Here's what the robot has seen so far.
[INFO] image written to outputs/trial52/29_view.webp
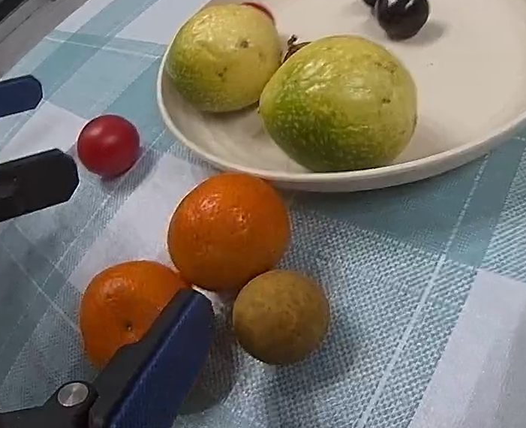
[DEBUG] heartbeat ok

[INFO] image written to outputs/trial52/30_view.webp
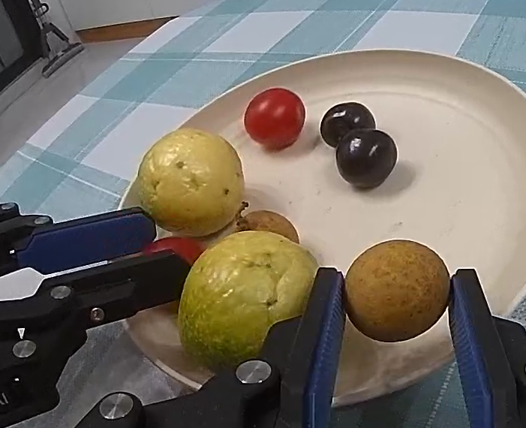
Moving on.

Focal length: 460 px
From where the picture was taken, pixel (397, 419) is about 133 millimeters away.
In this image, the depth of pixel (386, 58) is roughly 233 millimeters.
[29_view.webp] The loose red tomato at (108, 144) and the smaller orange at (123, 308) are 99 millimeters apart.
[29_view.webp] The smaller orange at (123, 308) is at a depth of 129 millimeters.
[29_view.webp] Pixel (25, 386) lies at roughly 168 millimeters from the camera.
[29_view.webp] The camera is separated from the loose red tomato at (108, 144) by 203 millimeters.
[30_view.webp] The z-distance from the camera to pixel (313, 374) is 84 millimeters.
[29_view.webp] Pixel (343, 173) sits 137 millimeters from the camera.
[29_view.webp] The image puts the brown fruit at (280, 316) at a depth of 121 millimeters.
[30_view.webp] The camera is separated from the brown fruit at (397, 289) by 107 millimeters.
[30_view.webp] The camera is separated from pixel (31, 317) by 118 millimeters.
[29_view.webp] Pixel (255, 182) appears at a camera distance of 139 millimeters.
